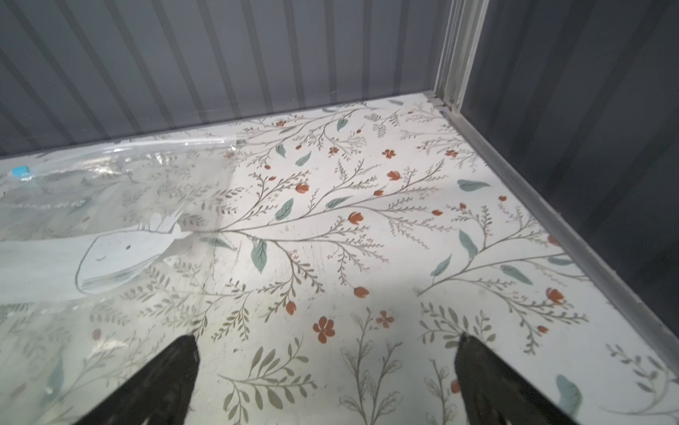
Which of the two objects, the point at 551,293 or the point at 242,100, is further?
the point at 242,100

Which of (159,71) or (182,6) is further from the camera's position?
(159,71)

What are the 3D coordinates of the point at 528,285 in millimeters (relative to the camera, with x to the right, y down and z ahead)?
(146, 52, 217)

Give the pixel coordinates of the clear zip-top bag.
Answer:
[65, 214]

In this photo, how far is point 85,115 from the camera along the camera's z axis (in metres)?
0.403

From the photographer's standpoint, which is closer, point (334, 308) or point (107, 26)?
point (334, 308)

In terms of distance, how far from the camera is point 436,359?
0.187m

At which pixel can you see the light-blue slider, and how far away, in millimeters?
(20, 170), 354 millimeters

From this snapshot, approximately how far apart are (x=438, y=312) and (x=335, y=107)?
0.323 m

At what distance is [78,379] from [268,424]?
14.4 cm

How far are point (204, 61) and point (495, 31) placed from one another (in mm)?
415

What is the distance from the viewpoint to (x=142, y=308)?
0.718ft

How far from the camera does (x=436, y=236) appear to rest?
25.0cm

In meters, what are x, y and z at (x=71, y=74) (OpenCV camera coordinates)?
(-0.391, -0.188, 0.362)

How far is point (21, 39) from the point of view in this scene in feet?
1.061

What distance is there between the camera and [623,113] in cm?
23.6

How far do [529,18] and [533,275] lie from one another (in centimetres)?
27.5

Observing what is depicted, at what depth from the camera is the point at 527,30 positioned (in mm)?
311

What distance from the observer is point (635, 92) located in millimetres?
224
